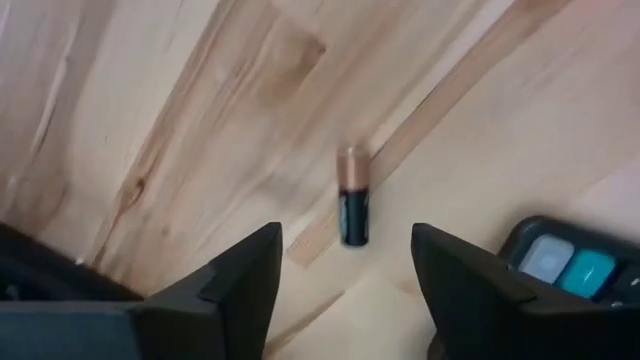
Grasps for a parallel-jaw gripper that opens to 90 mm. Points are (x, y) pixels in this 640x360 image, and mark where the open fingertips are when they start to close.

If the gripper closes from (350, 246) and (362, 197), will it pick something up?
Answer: No

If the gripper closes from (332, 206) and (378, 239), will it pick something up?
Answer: No

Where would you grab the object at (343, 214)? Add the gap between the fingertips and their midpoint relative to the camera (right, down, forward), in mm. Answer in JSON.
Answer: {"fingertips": [[312, 217], [395, 206]], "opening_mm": 41, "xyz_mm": [15, 15, 161]}

